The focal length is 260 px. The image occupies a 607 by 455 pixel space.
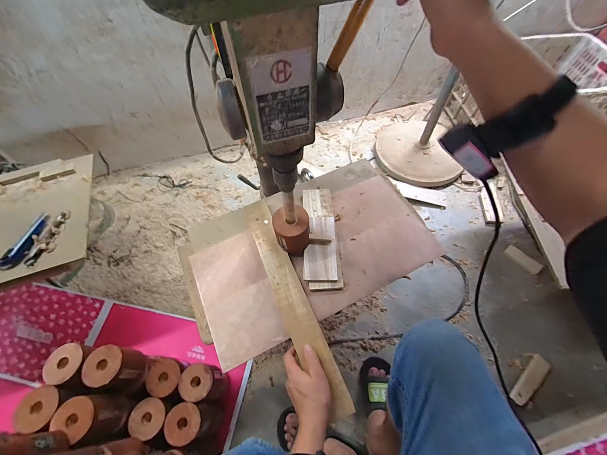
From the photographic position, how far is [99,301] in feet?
2.871

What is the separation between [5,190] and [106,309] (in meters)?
0.438

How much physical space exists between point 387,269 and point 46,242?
2.679 feet

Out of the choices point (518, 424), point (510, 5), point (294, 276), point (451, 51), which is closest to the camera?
point (451, 51)

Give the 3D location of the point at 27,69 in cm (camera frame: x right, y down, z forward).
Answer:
(-85.8, -49.2, 80.3)

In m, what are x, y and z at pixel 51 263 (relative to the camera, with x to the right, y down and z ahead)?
(-0.593, 0.084, 0.607)

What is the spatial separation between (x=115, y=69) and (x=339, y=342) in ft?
3.855

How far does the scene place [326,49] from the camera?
3.393 ft

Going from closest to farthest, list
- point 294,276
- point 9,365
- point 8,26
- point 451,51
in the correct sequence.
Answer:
point 451,51 < point 294,276 < point 8,26 < point 9,365

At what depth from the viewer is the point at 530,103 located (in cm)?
23.2

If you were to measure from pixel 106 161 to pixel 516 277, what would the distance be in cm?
168.5

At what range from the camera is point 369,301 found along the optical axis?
2.878 ft

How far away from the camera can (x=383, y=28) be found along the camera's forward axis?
1014 mm

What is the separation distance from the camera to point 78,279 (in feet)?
3.057

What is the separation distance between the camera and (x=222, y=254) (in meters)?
0.619

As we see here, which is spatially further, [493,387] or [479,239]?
[479,239]

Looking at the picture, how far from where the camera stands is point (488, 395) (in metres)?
0.383

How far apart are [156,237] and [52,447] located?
677 mm

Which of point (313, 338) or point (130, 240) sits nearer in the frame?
point (313, 338)

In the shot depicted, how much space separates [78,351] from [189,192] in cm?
72.2

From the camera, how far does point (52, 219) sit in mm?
656

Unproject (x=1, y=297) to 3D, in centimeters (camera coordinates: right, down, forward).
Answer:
(-101.5, 23.5, 86.7)

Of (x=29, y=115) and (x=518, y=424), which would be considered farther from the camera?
(x=29, y=115)
